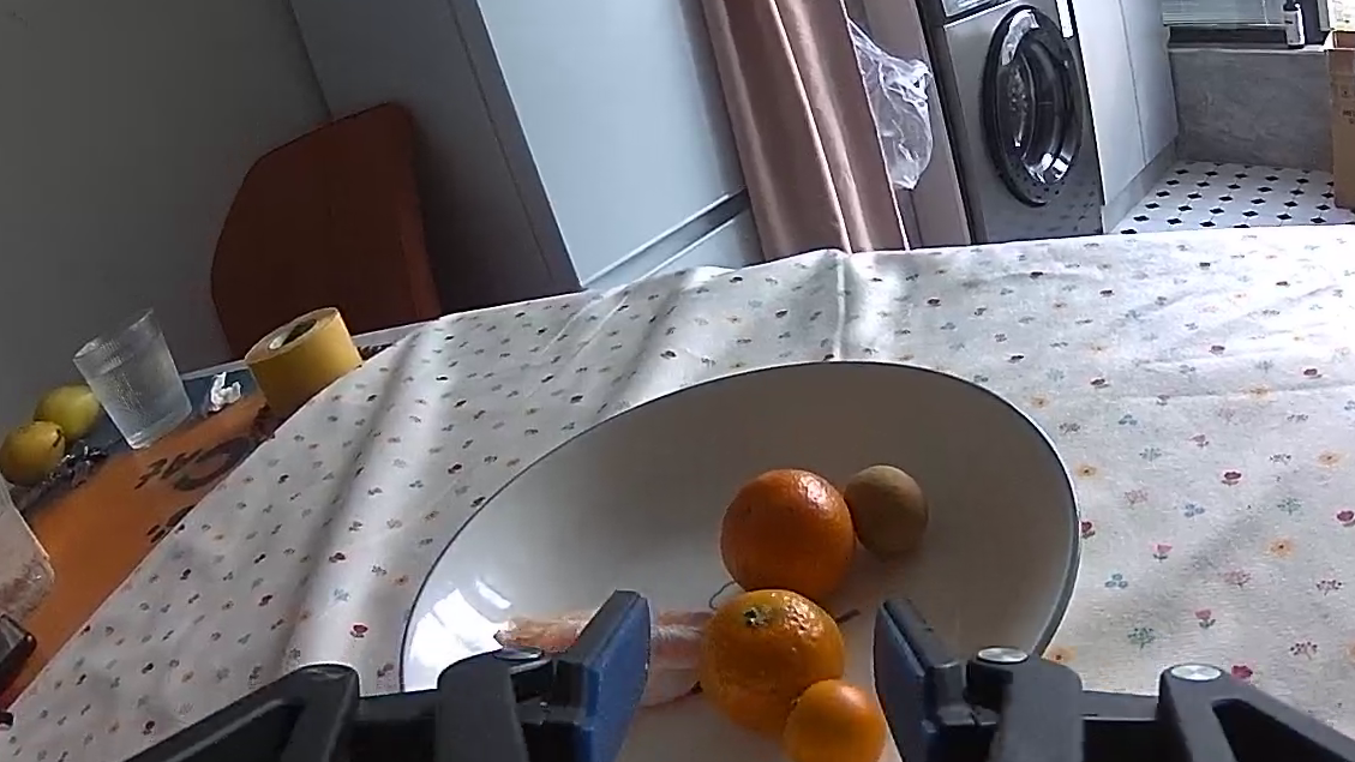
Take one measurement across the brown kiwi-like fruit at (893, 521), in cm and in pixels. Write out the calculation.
Real size ≈ 3.0 cm
Endpoints: (872, 467), (907, 555)
Size in the image = √((907 - 872)² + (555 - 467)²) = 95 px
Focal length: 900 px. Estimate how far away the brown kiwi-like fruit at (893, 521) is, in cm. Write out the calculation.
Distance from the camera = focal length · real size / size in the image = 900 · 3.0 / 95 = 28.4 cm
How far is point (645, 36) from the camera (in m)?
1.12
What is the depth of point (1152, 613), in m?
0.24
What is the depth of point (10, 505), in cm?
43.1
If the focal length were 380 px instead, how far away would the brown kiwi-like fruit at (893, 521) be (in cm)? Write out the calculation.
Distance from the camera = focal length · real size / size in the image = 380 · 3.0 / 95 = 12.0 cm
